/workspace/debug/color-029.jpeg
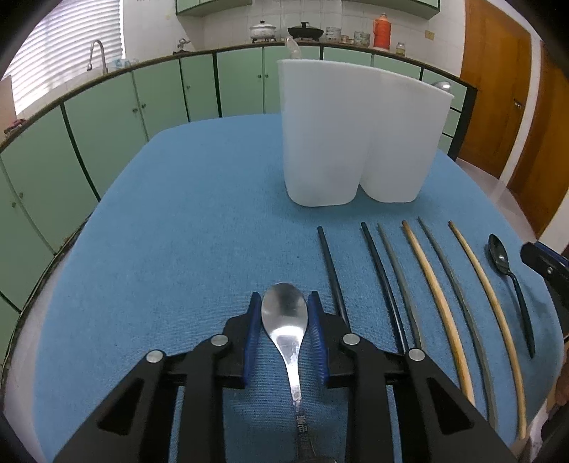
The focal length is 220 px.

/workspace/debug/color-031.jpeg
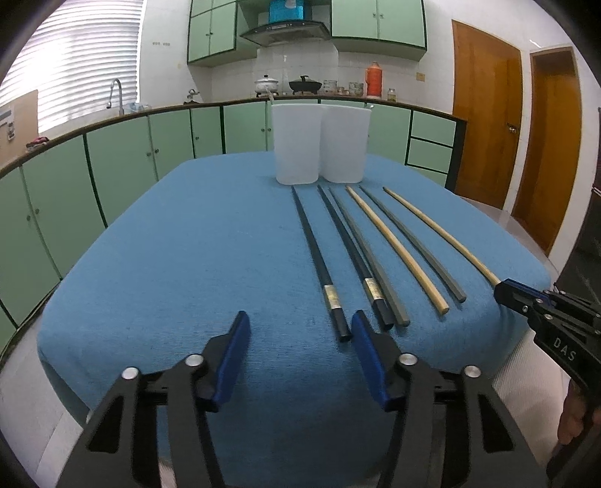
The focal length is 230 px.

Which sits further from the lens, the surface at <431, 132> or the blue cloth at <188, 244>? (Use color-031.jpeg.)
The surface at <431, 132>.
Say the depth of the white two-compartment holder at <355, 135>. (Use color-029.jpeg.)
14.0 centimetres.
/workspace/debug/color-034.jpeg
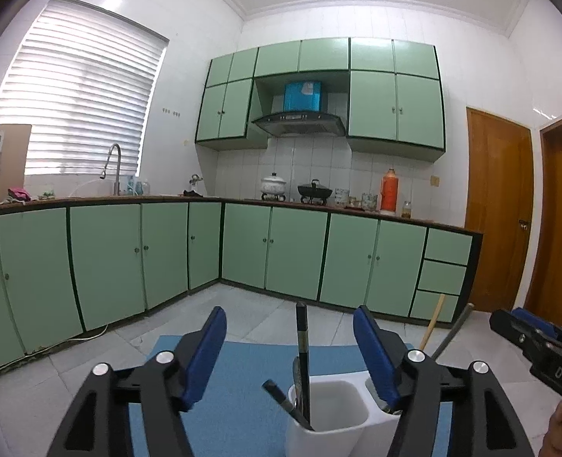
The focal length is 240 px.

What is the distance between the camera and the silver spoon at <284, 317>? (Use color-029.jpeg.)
11.5 centimetres.
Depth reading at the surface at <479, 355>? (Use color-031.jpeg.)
10.7 centimetres.
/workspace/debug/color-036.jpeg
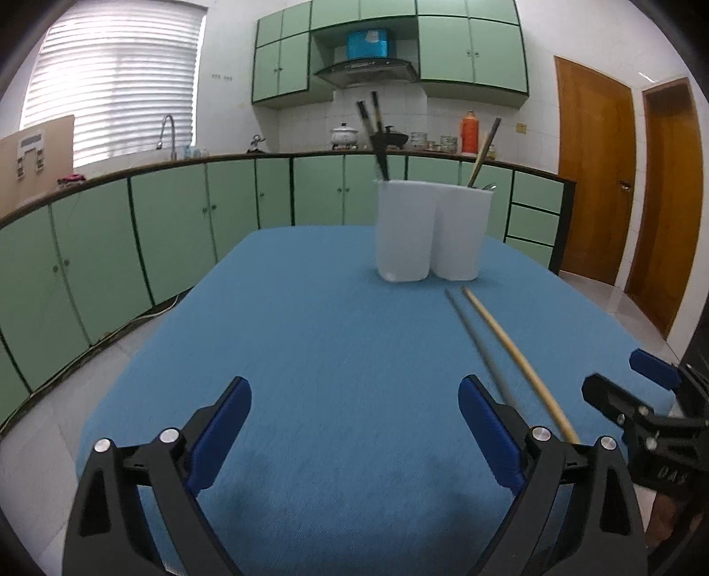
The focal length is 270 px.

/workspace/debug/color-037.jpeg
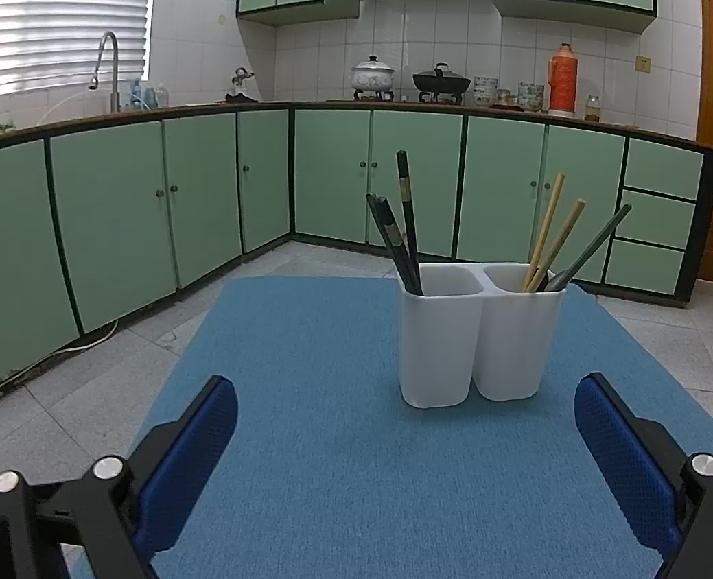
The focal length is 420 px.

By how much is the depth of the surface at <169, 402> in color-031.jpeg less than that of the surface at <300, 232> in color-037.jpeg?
229.9 centimetres.
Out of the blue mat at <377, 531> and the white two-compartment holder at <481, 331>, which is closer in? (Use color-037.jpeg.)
The blue mat.
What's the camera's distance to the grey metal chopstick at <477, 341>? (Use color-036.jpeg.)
22.0 centimetres.
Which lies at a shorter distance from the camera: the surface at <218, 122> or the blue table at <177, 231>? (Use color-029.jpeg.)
The blue table at <177, 231>.
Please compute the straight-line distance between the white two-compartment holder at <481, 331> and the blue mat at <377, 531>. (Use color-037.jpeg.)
18.9 centimetres.
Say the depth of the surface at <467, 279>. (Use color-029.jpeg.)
13.4 centimetres.
